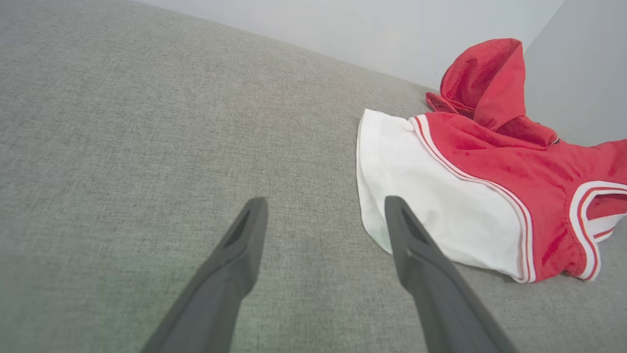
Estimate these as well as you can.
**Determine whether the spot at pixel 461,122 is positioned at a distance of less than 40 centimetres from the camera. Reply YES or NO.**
YES

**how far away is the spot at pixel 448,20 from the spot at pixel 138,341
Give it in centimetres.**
65.3 centimetres

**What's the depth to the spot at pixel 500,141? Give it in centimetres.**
25.8 centimetres

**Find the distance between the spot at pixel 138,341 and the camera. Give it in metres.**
0.117 metres

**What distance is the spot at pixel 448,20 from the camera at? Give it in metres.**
0.542 metres

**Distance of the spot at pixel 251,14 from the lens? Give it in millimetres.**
505 millimetres

